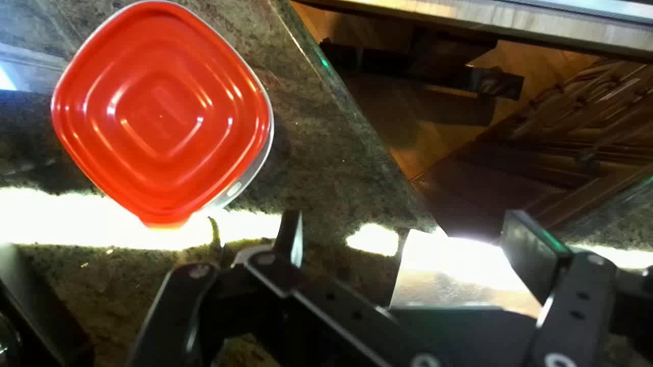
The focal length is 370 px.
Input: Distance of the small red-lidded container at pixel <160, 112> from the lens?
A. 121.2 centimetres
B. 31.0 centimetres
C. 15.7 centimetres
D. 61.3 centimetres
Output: B
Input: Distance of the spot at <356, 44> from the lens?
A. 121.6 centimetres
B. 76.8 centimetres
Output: A
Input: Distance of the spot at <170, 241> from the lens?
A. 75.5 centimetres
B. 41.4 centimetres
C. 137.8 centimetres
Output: B
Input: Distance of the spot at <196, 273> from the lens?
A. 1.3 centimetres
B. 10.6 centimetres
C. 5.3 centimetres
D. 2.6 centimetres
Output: B
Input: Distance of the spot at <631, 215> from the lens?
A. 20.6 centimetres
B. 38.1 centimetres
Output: B
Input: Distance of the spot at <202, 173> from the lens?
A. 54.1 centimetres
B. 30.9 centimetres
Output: B
